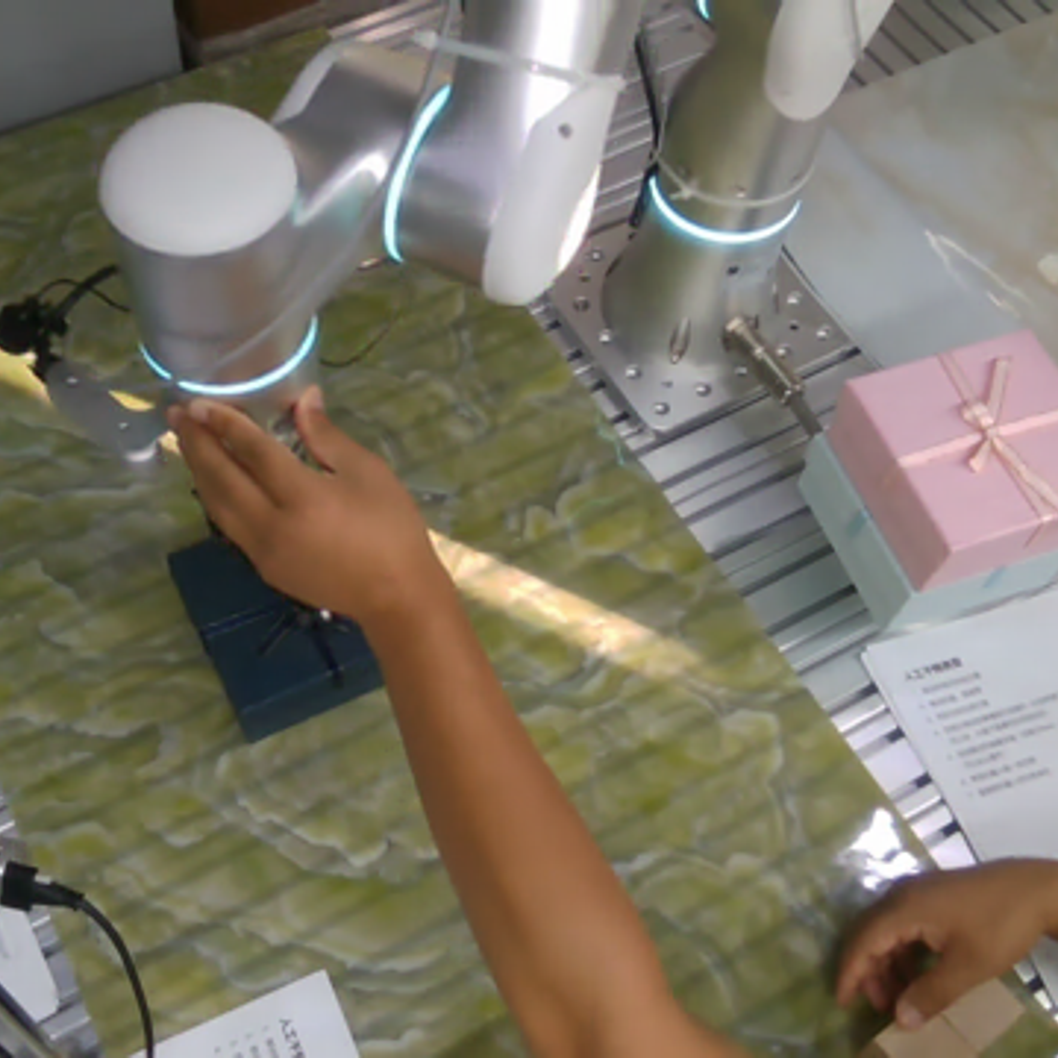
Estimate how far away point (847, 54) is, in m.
0.97
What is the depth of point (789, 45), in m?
0.93
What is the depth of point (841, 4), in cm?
90.8
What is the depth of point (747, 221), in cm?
109.7
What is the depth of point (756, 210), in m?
1.09
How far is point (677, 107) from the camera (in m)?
1.06
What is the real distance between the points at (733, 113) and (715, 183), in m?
0.07
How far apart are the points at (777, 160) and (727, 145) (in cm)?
4.2
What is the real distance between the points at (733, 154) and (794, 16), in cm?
14.2
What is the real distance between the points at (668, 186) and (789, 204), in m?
0.10
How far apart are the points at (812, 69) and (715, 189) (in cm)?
13.7
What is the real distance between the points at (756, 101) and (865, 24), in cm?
8.7
